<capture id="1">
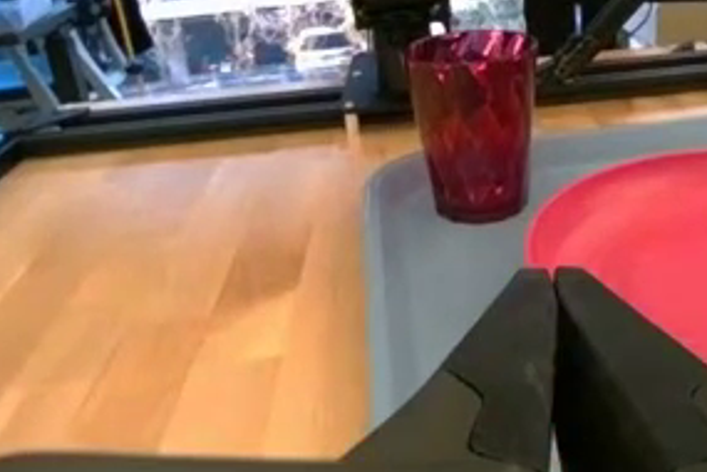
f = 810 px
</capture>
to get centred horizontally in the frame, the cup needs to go left.
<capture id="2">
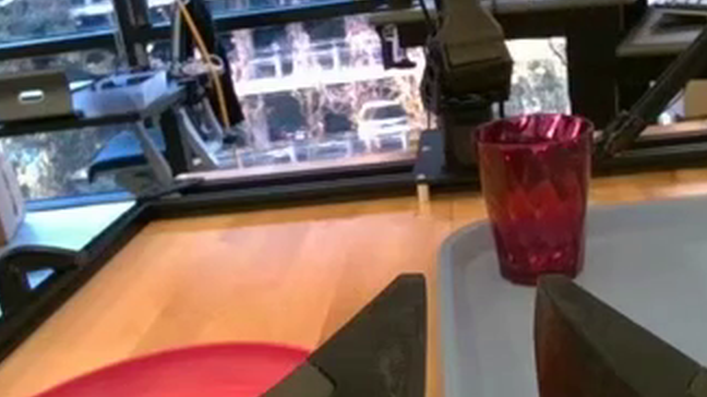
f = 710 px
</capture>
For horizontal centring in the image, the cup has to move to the left.
